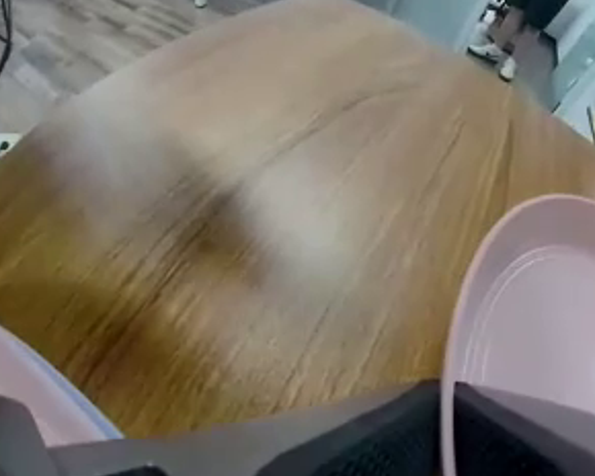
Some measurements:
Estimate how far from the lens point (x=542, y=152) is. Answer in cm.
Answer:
20.8cm
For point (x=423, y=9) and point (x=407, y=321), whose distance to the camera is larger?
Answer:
point (x=423, y=9)
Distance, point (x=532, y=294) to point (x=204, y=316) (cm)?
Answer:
15.2cm
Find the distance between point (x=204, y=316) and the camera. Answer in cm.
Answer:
12.9cm
